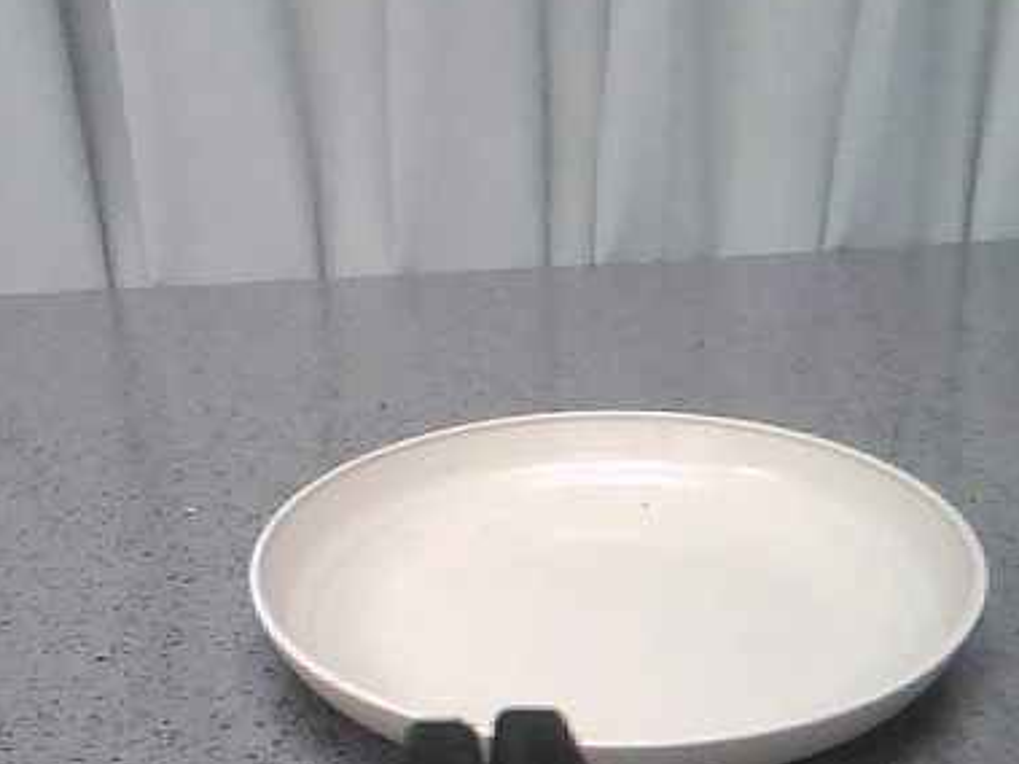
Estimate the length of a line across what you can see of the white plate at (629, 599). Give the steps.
True size ≈ 18.5 cm
Opposite edges: (251, 599), (985, 599)
Size in the image = 985 − 251 = 734 px
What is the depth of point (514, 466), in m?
0.452
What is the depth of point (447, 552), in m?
0.411
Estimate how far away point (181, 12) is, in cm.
70.1
